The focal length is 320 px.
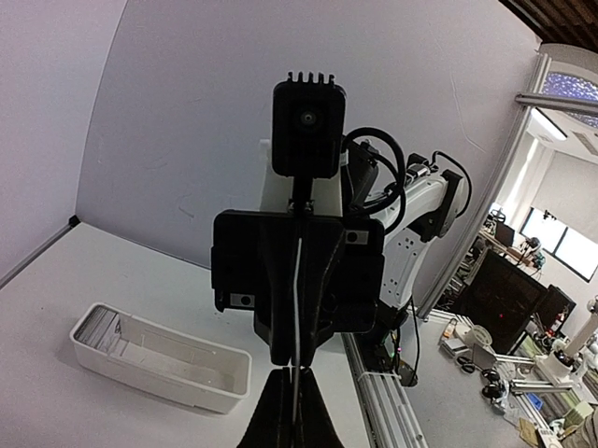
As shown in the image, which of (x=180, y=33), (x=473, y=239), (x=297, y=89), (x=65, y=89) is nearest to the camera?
(x=297, y=89)

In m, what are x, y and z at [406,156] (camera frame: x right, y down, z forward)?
(0.287, -0.154, 0.742)

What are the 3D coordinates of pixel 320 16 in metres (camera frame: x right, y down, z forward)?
(0.067, -0.448, 0.607)

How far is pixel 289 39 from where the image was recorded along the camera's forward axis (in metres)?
0.623

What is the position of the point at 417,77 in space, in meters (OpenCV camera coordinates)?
(0.302, -0.336, 0.670)

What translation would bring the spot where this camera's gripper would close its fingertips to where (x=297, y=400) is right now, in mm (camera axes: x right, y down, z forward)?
(2, -2, -14)

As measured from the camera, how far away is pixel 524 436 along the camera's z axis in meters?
0.501

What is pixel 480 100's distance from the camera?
0.696 meters

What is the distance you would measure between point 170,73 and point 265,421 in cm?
72.5

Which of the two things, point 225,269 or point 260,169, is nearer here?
point 225,269

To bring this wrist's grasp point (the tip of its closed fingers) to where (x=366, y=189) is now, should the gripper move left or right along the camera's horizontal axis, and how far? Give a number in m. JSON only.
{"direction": "right", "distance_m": 0.066}

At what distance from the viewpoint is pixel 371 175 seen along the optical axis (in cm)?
26.9

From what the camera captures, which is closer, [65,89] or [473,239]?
[65,89]

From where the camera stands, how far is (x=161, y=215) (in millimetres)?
747

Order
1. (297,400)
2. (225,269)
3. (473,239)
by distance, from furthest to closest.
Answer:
(473,239) → (225,269) → (297,400)

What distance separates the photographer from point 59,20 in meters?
0.368

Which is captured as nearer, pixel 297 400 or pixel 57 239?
pixel 297 400

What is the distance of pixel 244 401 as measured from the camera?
1.489ft

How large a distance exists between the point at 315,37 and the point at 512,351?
2.102m

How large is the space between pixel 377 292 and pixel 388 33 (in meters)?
0.669

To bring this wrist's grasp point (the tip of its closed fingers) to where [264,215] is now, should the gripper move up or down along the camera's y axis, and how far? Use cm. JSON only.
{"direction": "up", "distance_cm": 5.5}

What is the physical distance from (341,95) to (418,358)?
0.758m

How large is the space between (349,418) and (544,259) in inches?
113.09

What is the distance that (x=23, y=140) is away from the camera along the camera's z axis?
0.413m

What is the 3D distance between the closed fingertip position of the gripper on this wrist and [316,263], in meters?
0.056

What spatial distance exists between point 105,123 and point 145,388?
59.3 centimetres

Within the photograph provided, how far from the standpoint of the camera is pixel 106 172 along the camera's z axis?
0.696m
